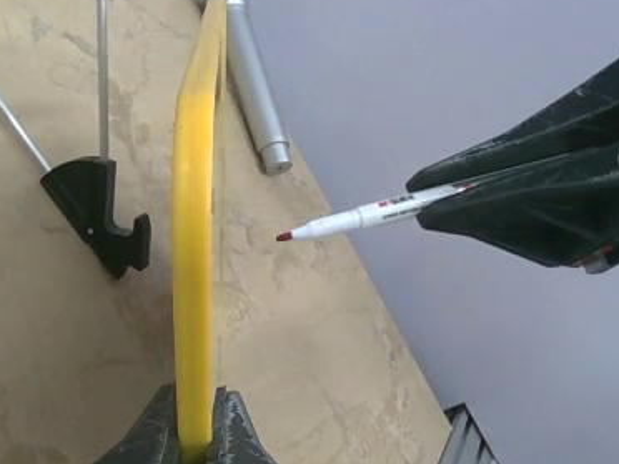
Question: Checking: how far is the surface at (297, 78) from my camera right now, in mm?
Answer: 752

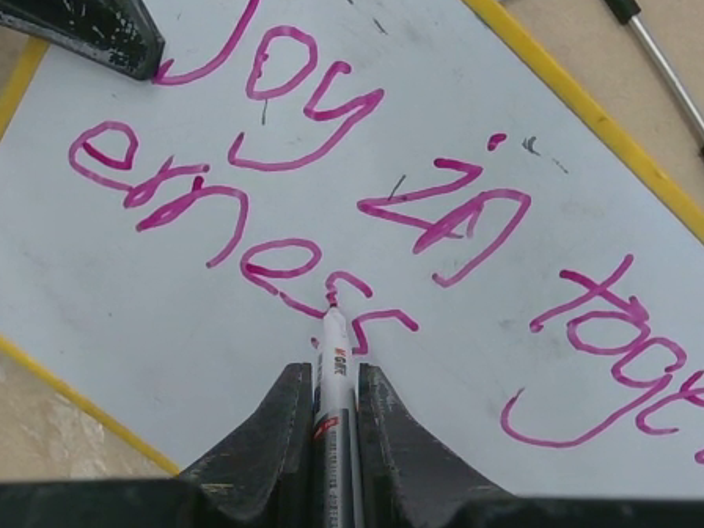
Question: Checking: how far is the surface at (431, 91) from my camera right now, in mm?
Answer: 177

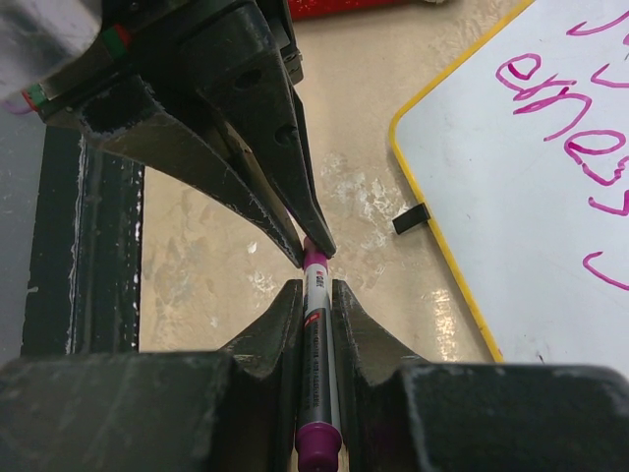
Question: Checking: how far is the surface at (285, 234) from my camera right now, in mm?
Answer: 174

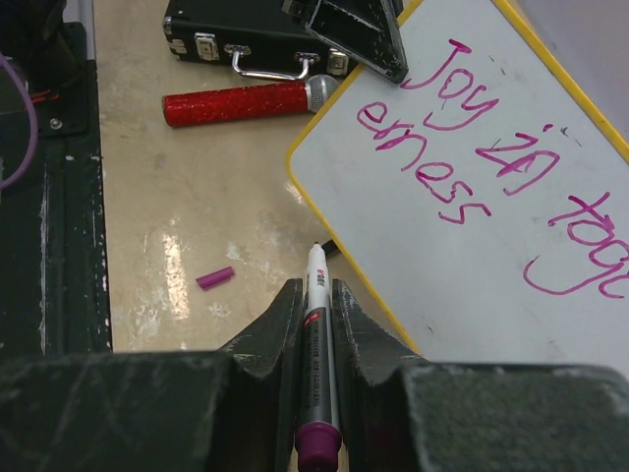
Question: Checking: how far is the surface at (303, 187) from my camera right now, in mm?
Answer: 348

